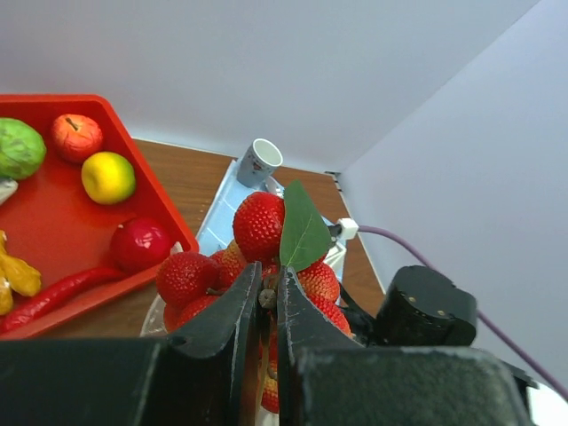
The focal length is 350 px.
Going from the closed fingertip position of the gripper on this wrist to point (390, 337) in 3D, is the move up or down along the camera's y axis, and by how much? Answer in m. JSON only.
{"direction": "down", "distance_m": 0.073}

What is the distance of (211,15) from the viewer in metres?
0.49

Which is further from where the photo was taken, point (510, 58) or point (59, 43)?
point (510, 58)

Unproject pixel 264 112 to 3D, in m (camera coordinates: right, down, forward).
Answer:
(-0.052, -0.208, 0.694)

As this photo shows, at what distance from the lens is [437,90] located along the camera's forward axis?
814mm

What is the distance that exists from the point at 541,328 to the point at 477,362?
0.78 metres

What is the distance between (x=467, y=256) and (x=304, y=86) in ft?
1.63

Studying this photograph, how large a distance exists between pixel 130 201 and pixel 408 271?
0.42 metres

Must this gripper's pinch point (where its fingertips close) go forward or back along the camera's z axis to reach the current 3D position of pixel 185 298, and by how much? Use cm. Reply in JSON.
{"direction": "forward", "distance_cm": 3.3}

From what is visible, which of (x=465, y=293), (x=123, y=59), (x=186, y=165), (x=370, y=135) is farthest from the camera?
(x=370, y=135)

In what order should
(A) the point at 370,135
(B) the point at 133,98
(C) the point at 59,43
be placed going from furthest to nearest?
(A) the point at 370,135 > (B) the point at 133,98 > (C) the point at 59,43

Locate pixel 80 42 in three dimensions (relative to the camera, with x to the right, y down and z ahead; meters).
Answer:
(-0.283, -0.235, 0.462)

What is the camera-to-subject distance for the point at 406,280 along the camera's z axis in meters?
0.27

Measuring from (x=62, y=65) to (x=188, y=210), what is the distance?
0.908 feet

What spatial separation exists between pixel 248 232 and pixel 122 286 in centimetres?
28.8

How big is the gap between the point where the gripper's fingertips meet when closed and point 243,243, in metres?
0.03

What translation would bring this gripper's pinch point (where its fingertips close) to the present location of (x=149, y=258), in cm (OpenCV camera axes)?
(-17.2, 3.1, 29.4)

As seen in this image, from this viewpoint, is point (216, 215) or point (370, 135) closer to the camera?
point (216, 215)

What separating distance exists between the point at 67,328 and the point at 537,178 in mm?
806

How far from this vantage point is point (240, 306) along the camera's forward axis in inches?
3.91

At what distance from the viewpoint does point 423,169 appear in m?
0.83

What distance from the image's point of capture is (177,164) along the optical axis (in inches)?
25.33

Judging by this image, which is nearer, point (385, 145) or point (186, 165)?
point (186, 165)

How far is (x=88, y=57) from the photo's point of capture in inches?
19.03

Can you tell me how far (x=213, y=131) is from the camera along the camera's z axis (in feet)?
2.28

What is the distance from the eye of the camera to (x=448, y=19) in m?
0.64

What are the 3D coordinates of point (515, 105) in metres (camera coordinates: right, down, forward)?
(0.455, -0.223, 0.690)
